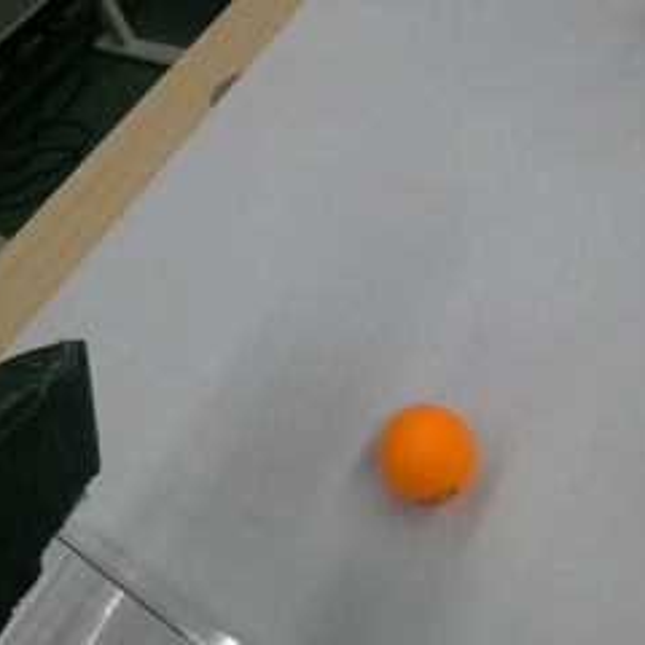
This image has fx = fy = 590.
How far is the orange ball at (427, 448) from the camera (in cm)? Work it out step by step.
True span ≈ 3.8 cm
Opposite edges: (427, 404), (427, 501)
Span in the image = 501 - 404 = 97 px
Distance from the camera = focal length × true span / span in the image = 590 × 3.8 / 97 = 23.1 cm
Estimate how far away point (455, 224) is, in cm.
33.0
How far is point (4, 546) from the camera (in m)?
0.064
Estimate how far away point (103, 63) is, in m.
1.915
